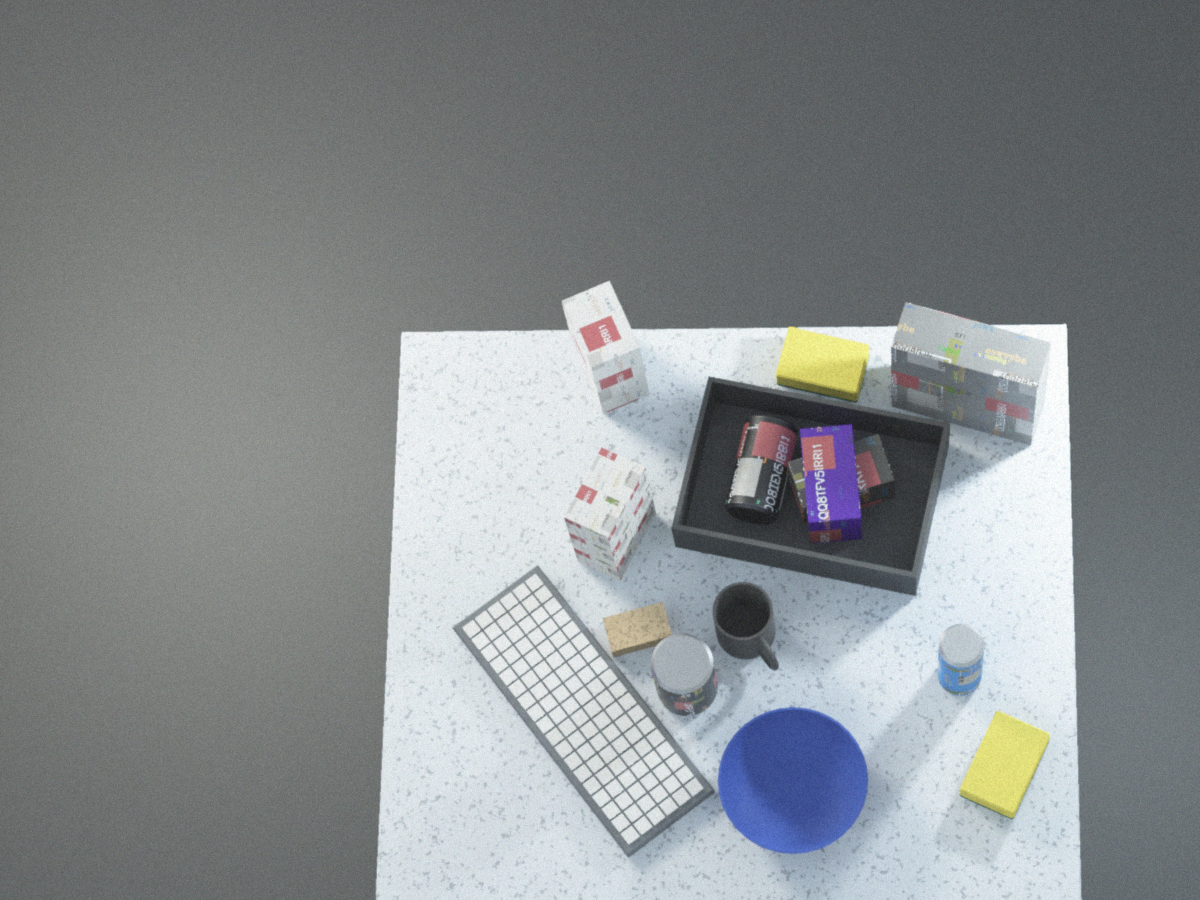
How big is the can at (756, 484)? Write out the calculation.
True span ≈ 13.2 cm
Opposite edges: (748, 522), (773, 416)
Span in the image = √((773 − 748)² + (522 − 416)²) = 109 px
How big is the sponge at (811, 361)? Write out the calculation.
True span ≈ 10.5 cm
Opposite edges: (781, 355), (864, 374)
Span in the image = √((864 − 781)² + (374 − 355)²) = 85 px
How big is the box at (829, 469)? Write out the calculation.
True span ≈ 13.7 cm
Opposite edges: (826, 427), (836, 540)
Span in the image = √((836 − 826)² + (540 − 427)²) = 113 px
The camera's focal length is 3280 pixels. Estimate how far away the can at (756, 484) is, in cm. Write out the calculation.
Distance = focal length × true span / span in the image = 3280 × 13.2 / 109 = 397.2 cm
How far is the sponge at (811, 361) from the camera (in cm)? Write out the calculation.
Distance = focal length × true span / span in the image = 3280 × 10.5 / 85 = 405.2 cm
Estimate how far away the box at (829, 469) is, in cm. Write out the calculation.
Distance = focal length × true span / span in the image = 3280 × 13.7 / 113 = 397.7 cm
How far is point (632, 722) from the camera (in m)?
3.932
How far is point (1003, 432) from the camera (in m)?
4.007
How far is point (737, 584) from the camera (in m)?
3.904
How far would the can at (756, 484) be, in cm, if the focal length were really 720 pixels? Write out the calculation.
Distance = focal length × true span / span in the image = 720 × 13.2 / 109 = 87.2 cm
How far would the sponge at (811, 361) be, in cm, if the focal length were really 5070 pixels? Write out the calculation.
Distance = focal length × true span / span in the image = 5070 × 10.5 / 85 = 626.3 cm
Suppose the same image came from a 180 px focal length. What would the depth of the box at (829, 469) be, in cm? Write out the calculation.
Distance = focal length × true span / span in the image = 180 × 13.7 / 113 = 21.8 cm
